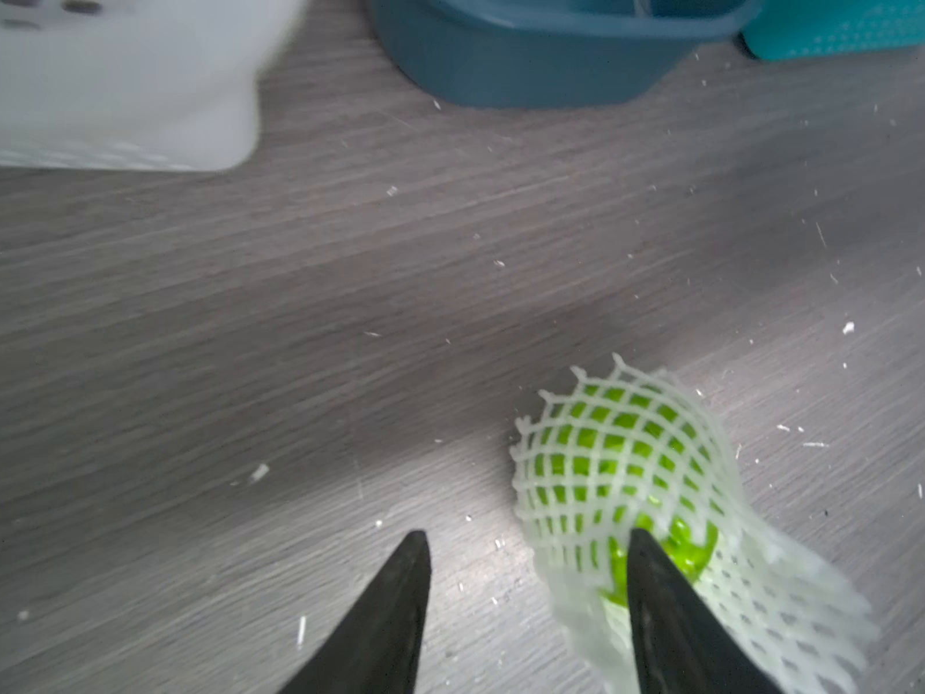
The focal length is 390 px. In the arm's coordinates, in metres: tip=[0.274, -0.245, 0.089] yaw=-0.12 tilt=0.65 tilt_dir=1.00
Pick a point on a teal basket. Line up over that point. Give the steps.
Teal basket: pixel (797, 27)
Spot straight below the gripper: (466, 481)
Error right in the picture ≈ 0.157 m
Error up in the picture ≈ 0.201 m
Picture right, in the arm's axes = (cos(yaw), sin(yaw)) = (cos(-0.12), sin(-0.12)) = (0.993, -0.120)
Picture up, in the arm's axes = (-sin(yaw), cos(yaw)) = (0.120, 0.993)
Move = error right × picture right + error up × picture up = 0.157 × (0.993, -0.120) + 0.201 × (0.120, 0.993) = (0.180, 0.181) m
Target = tip + move = (0.274, -0.245) + (0.180, 0.181) = (0.454, -0.064) m
Length of the move = √(0.180² + 0.181²) = 0.255 m
Lined up already (within 0.02 m)? 0.255 ≥ 0.02, so no
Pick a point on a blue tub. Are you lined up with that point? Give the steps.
Blue tub: pixel (528, 54)
Spot straight below the gripper: (466, 481)
Error right in the picture ≈ 0.008 m
Error up in the picture ≈ 0.139 m
Picture right, in the arm's axes = (cos(yaw), sin(yaw)) = (cos(-0.12), sin(-0.12)) = (0.993, -0.120)
Picture up, in the arm's axes = (-sin(yaw), cos(yaw)) = (0.120, 0.993)
Move = error right × picture right + error up × picture up = 0.008 × (0.993, -0.120) + 0.139 × (0.120, 0.993) = (0.025, 0.137) m
Target = tip + move = (0.274, -0.245) + (0.025, 0.137) = (0.299, -0.108) m
Length of the move = √(0.025² + 0.137²) = 0.139 m
Lined up (within 0.02 m)? 0.139 ≥ 0.02, so no
